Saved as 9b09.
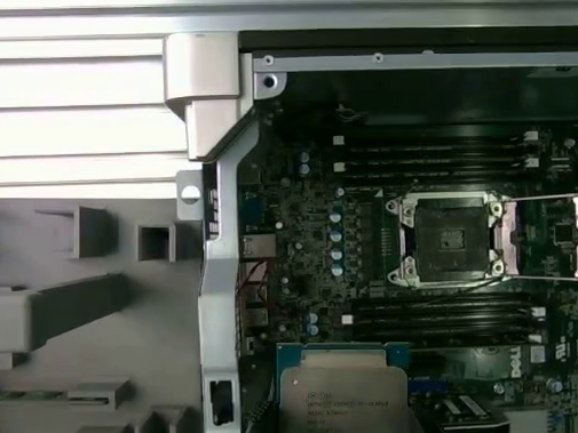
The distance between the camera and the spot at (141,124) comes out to 0.38 m.
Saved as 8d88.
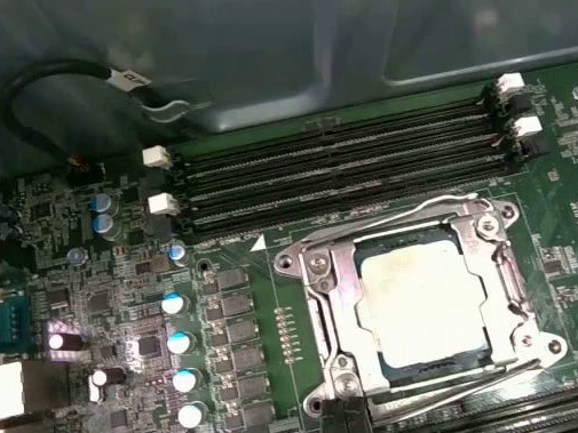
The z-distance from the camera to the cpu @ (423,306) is 0.17 m.
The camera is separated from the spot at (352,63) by 0.18 m.
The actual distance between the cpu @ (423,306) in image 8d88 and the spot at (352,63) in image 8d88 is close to 0.10 m.
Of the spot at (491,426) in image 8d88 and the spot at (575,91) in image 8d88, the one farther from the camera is the spot at (575,91) in image 8d88.
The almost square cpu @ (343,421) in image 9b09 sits 0.15 m from the camera.
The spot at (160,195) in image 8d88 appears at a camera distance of 0.17 m.
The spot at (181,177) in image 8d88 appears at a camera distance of 0.18 m.
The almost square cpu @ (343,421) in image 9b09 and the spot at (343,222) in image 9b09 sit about 0.22 m from each other.
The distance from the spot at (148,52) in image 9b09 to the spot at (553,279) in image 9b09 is 0.36 m.
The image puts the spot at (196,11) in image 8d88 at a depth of 0.14 m.
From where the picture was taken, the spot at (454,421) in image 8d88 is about 0.16 m away.
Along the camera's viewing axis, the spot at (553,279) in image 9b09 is 0.32 m out.
